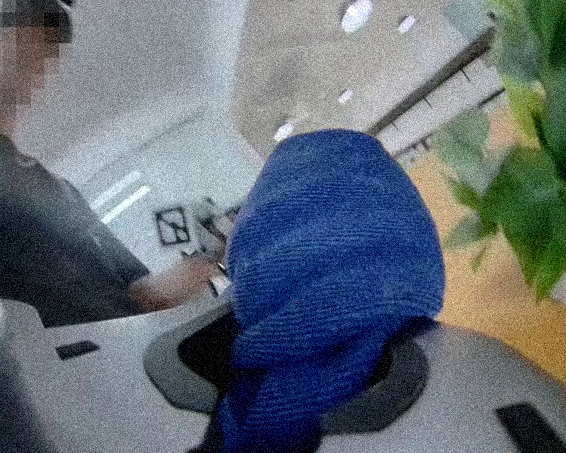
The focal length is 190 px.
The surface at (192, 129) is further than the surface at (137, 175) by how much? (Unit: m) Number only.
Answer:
0.24
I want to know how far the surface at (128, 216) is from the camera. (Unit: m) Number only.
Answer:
1.42
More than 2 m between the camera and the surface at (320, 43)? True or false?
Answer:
True
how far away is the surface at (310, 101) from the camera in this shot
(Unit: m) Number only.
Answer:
4.87
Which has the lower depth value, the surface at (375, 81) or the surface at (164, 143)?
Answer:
surface at (164, 143)
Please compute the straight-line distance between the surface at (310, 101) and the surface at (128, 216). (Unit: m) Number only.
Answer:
5.54
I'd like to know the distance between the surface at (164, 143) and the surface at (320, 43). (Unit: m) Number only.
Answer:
4.58
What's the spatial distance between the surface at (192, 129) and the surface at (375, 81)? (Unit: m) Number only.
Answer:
6.48
